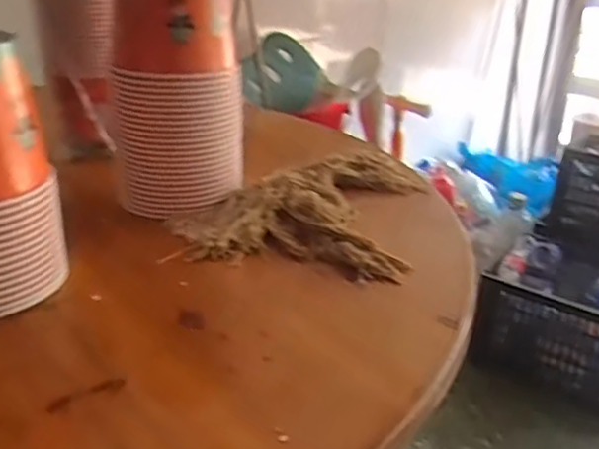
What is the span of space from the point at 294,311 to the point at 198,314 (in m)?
0.092

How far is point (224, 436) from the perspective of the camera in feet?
1.573

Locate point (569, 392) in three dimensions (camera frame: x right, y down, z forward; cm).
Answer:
(71.9, 44.5, 172.0)

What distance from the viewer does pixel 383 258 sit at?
2.397 feet

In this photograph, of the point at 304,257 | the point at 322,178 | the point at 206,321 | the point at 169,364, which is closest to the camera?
the point at 169,364

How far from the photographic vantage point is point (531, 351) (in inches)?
67.07

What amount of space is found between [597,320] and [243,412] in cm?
140.1

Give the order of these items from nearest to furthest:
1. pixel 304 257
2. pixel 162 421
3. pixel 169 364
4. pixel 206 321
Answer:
pixel 162 421
pixel 169 364
pixel 206 321
pixel 304 257

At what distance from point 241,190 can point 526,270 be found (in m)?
1.263

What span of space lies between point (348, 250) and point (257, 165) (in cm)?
60.7

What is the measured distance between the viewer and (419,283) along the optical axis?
725 mm

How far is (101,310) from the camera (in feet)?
2.094

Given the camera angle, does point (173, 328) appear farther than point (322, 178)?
No

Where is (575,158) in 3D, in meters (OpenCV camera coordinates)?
(0.823, -0.196, 1.921)

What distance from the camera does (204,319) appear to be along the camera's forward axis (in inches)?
24.48

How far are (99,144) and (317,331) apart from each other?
1.825 feet

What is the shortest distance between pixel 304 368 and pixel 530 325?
1.292m

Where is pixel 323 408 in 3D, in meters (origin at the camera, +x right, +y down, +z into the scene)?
(0.019, 0.147, 0.522)

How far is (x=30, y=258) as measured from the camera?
629 mm

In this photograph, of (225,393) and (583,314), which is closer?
(225,393)

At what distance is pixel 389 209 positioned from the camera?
0.908 meters

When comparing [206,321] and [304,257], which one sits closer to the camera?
[206,321]

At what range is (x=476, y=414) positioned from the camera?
165.0 cm
